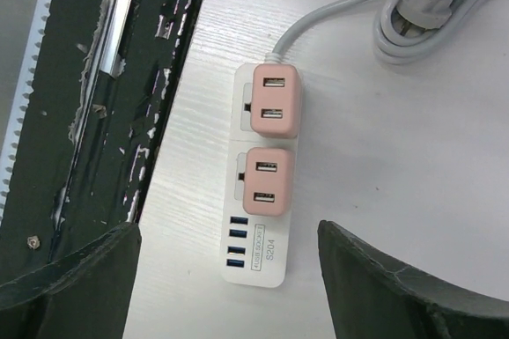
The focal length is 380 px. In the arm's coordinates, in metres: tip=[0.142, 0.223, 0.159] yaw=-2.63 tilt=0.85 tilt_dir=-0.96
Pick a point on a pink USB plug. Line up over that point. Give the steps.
Pink USB plug: at (277, 84)
Spot straight below the gripper: (242, 208)
Offset right in the image ≈ 0.020 m
Offset up in the image ≈ 0.072 m
Image right, in the arm's axes = (cos(yaw), sin(yaw)) = (cos(-2.63), sin(-2.63)) = (-0.872, -0.490)
Image up, in the arm's axes = (-sin(yaw), cos(yaw)) = (0.490, -0.872)
Move = offset right × image right + offset up × image up = 0.020 × (-0.872, -0.490) + 0.072 × (0.490, -0.872) = (0.018, -0.073) m
Goal = tip + move = (0.142, 0.223) + (0.018, -0.073) = (0.160, 0.150) m
Length of the move = √(0.018² + (-0.073)²) = 0.075 m
Lined up to begin with (within 0.02 m)? 0.075 ≥ 0.02, so no
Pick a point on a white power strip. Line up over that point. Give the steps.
White power strip: at (254, 243)
Spot straight below the gripper: (242, 208)
Offset right in the image ≈ 0.005 m
Offset up in the image ≈ -0.029 m
Image right, in the arm's axes = (cos(yaw), sin(yaw)) = (cos(-2.63), sin(-2.63)) = (-0.872, -0.490)
Image up, in the arm's axes = (-sin(yaw), cos(yaw)) = (0.490, -0.872)
Move = offset right × image right + offset up × image up = 0.005 × (-0.872, -0.490) + (-0.029) × (0.490, -0.872) = (-0.019, 0.023) m
Goal = tip + move = (0.142, 0.223) + (-0.019, 0.023) = (0.123, 0.246) m
Length of the move = √((-0.019)² + 0.023²) = 0.030 m
Lined up to begin with (within 0.02 m)? 0.030 ≥ 0.02, so no
